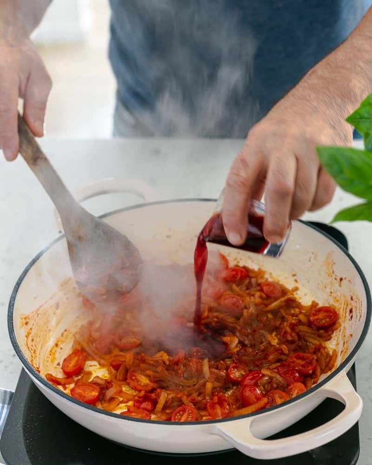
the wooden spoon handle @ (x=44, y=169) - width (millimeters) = 18
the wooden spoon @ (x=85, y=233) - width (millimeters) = 62
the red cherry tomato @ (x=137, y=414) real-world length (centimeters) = 2.5
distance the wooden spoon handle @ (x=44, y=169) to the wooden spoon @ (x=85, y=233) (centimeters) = 7.2
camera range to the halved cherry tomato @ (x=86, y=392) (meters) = 0.743
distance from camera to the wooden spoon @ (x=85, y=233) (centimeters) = 81.4
